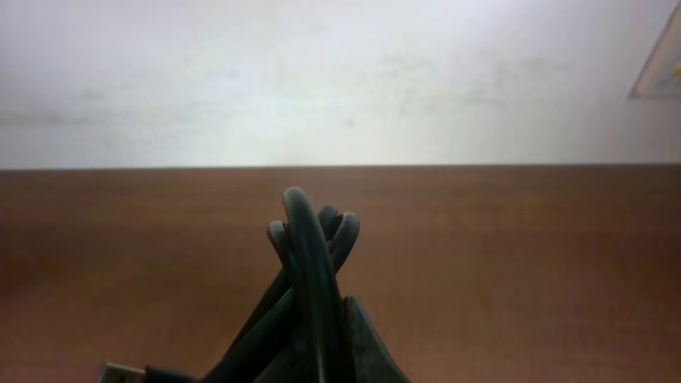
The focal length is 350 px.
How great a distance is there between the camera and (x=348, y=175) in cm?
64.5

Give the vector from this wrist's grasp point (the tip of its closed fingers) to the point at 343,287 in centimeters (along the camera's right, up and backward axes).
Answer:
(0.8, -10.2, -38.6)

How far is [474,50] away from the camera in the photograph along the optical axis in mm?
484

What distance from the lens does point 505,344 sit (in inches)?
15.92

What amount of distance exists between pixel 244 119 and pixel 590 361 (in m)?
0.595

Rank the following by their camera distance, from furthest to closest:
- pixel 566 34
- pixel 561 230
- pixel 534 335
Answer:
pixel 561 230, pixel 566 34, pixel 534 335

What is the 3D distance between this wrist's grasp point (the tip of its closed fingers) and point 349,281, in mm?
404

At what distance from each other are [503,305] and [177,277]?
465 mm

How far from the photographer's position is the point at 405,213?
0.565 meters

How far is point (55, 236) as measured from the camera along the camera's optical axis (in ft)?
2.024

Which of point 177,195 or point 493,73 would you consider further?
point 177,195

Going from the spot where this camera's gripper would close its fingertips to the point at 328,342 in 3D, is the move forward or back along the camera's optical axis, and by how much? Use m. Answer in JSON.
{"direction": "back", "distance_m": 0.024}

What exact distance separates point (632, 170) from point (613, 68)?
0.661 feet

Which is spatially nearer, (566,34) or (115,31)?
(566,34)

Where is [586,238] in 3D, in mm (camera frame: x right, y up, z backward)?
(359, -71, -493)

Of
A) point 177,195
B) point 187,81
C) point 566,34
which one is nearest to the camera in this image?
point 566,34

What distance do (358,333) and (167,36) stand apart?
1.913 ft

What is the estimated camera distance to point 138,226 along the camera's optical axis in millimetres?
613

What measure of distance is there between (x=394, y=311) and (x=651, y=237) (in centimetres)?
38.2

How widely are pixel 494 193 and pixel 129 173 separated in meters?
0.718

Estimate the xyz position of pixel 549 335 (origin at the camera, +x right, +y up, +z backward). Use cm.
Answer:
(25.1, -17.3, -40.6)

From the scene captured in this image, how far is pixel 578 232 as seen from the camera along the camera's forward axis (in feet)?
1.652

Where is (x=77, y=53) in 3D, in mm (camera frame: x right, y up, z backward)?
(-424, 221, -556)

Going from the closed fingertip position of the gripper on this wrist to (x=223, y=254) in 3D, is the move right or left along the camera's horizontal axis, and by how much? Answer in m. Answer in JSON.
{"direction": "left", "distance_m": 0.180}

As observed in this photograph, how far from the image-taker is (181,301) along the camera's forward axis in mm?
494

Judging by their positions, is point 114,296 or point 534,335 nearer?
point 534,335

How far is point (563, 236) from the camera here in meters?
0.501
